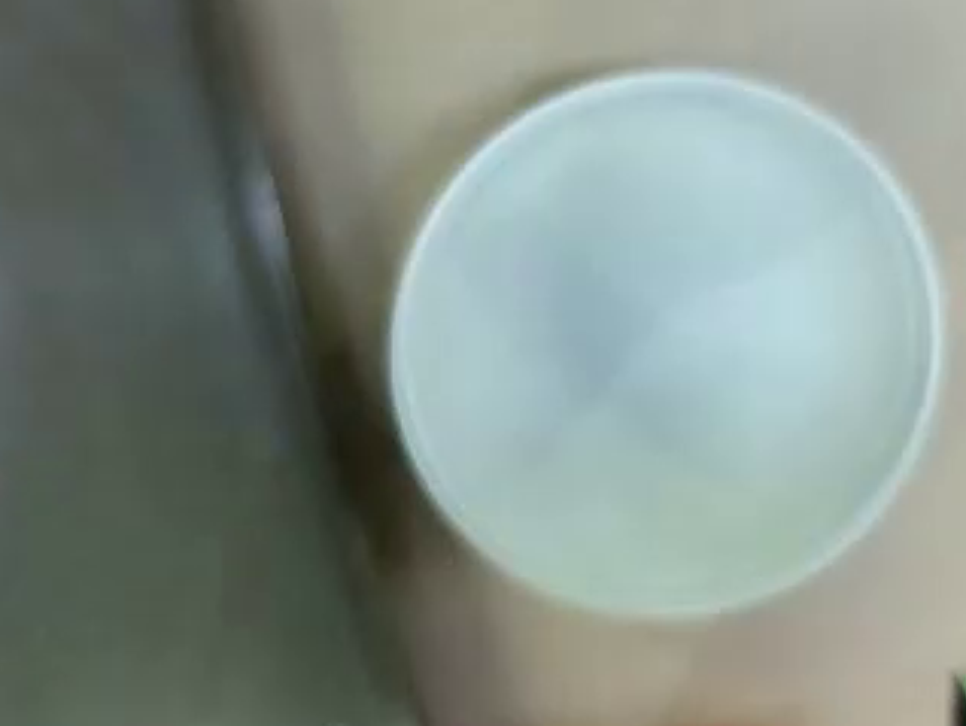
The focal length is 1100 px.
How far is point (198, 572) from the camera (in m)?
0.269
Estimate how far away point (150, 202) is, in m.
0.251
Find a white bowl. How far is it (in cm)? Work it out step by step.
Location: (666, 332)
Endpoints: (666, 71), (666, 618)
Size in pixels = 618 − 71 = 547 px
Actual size ≈ 12.4 cm
Distance = focal length × actual size / size in pixels = 1100 × 12.4 / 547 = 24.9 cm
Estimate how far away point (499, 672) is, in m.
0.282
